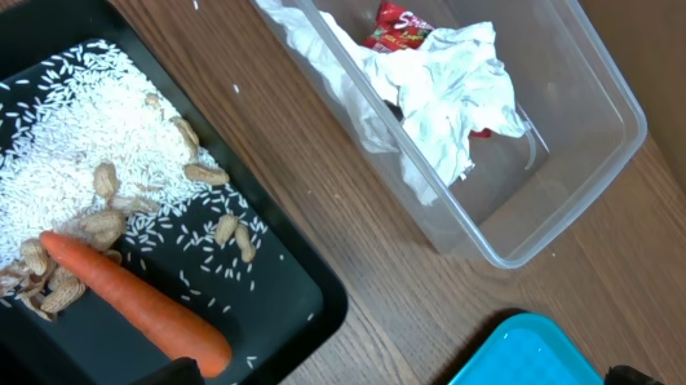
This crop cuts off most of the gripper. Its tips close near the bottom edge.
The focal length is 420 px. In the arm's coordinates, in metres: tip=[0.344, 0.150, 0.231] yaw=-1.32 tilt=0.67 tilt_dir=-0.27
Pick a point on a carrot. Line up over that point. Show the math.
Carrot: at (172, 327)
Going straight down, the gripper lands at: (284, 311)
Gap right in the picture ~ -0.071 m
Gap up in the picture ~ -0.008 m
Picture right, in the arm's axes = (cos(yaw), sin(yaw)) = (cos(-1.32), sin(-1.32)) = (0.248, -0.969)
Picture up, in the arm's axes = (-sin(yaw), cos(yaw)) = (0.969, 0.248)
Move = gap right * picture right + gap up * picture up = -0.071 * (0.248, -0.969) + (-0.008) * (0.969, 0.248) = (-0.025, 0.067) m
Target = tip + move = (0.344, 0.150) + (-0.025, 0.067) = (0.319, 0.217) m
Length of the move = sqrt((-0.025)**2 + 0.067**2) = 0.072 m
Already lined up (within 0.02 m)? 0.072 >= 0.02, so no
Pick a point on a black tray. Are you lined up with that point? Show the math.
Black tray: at (62, 362)
Going straight down, the gripper lands at: (284, 311)
Gap right in the picture ~ -0.136 m
Gap up in the picture ~ -0.030 m
Picture right, in the arm's axes = (cos(yaw), sin(yaw)) = (cos(-1.32), sin(-1.32)) = (0.248, -0.969)
Picture up, in the arm's axes = (-sin(yaw), cos(yaw)) = (0.969, 0.248)
Move = gap right * picture right + gap up * picture up = -0.136 * (0.248, -0.969) + (-0.030) * (0.969, 0.248) = (-0.063, 0.124) m
Target = tip + move = (0.344, 0.150) + (-0.063, 0.124) = (0.281, 0.274) m
Length of the move = sqrt((-0.063)**2 + 0.124**2) = 0.139 m
Lined up (within 0.02 m)? 0.139 >= 0.02, so no
